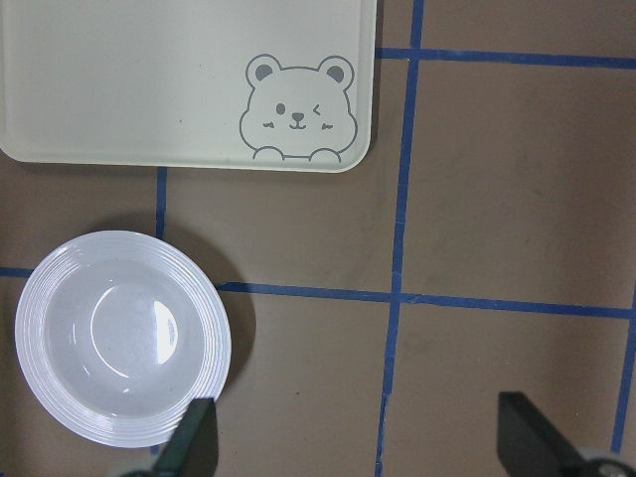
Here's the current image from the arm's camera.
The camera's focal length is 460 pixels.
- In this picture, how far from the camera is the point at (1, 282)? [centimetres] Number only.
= 49.2
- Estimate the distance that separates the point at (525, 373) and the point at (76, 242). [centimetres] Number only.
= 46.4
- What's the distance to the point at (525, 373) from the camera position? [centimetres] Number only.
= 46.8
